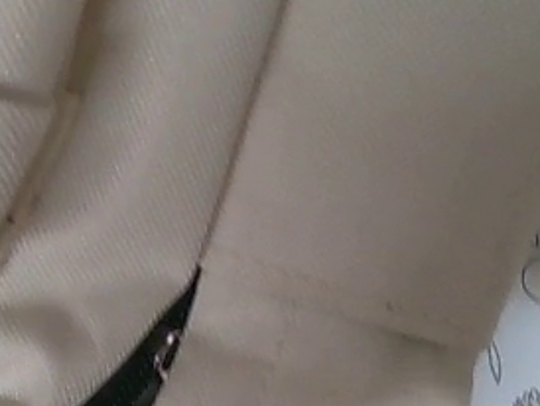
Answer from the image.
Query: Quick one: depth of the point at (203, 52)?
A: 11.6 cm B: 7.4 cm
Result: A
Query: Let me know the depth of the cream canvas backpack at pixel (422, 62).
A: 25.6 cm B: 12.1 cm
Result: B
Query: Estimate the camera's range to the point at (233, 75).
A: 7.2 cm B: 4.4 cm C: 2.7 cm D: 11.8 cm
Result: D
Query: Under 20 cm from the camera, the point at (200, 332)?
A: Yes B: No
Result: A
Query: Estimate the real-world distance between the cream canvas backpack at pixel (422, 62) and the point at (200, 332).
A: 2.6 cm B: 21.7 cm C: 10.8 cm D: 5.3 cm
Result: D
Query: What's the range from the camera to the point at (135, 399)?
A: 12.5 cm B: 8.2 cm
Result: A
